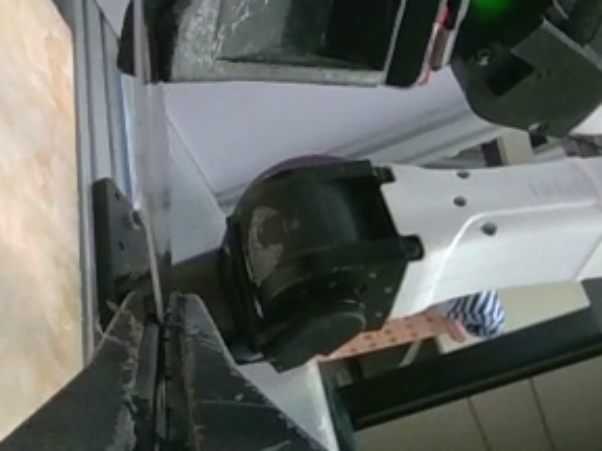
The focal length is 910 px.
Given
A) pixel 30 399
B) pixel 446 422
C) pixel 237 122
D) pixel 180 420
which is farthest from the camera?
pixel 446 422

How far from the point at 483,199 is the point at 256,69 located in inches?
11.94

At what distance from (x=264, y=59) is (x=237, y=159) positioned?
672 mm

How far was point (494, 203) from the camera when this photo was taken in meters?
0.464

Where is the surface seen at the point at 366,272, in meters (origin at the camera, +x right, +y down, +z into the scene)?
(0.029, 0.022, 0.437)

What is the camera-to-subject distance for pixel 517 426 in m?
3.352

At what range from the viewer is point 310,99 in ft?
2.692

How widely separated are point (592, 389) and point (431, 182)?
3.061 m

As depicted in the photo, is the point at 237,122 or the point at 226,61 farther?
the point at 237,122

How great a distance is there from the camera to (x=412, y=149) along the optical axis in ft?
2.831

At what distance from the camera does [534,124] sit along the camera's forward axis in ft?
1.163

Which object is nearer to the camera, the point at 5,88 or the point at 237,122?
the point at 5,88

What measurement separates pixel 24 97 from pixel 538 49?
27.8 cm

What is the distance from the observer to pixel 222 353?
0.115 m

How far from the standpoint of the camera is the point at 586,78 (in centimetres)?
33.6

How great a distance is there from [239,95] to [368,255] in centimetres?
38.8

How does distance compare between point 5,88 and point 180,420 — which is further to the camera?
point 5,88

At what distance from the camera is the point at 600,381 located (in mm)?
3325

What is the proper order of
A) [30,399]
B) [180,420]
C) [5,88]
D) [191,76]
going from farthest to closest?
[5,88] > [30,399] > [191,76] > [180,420]

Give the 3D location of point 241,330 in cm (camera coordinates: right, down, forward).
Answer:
(-3.1, 5.3, 46.1)

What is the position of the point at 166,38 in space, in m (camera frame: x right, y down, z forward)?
(-0.023, -0.032, 0.153)

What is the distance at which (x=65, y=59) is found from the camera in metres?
0.579

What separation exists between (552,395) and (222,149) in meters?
2.749
